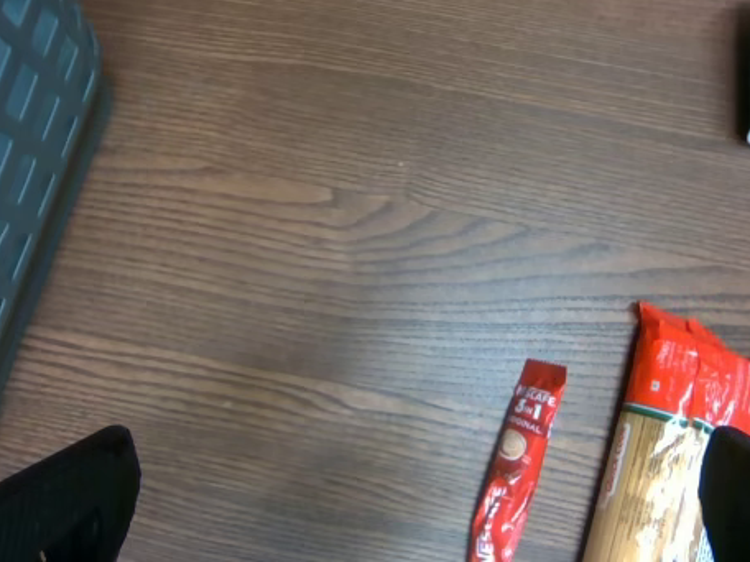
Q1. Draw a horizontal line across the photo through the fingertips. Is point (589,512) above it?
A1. No.

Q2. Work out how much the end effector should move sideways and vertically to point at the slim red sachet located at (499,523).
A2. 50 millimeters to the right and 193 millimeters down.

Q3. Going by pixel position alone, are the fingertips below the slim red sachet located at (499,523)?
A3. No.

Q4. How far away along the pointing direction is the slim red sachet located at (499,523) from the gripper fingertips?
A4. Around 139 millimeters forward.

